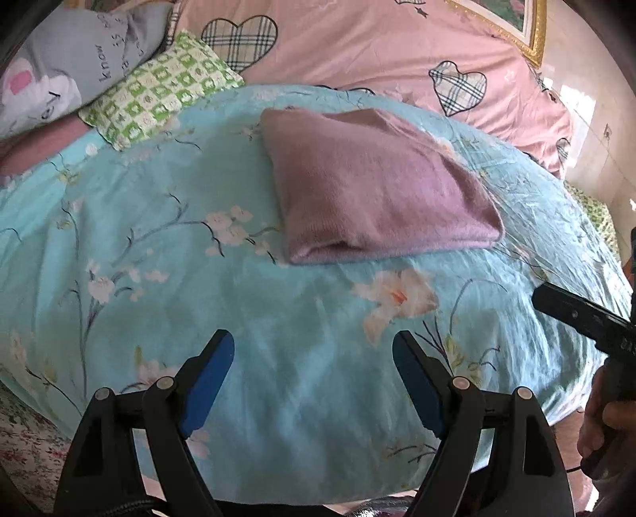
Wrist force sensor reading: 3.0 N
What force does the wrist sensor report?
The wrist sensor reports a force of 3.0 N.

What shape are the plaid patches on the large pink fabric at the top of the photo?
The plaid patches are heart-shaped.

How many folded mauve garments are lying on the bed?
There is one folded mauve garment on the bed.

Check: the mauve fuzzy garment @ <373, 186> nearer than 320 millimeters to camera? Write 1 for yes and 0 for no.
1

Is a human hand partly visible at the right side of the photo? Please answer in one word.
Yes

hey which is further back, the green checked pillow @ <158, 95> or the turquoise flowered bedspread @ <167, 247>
the green checked pillow

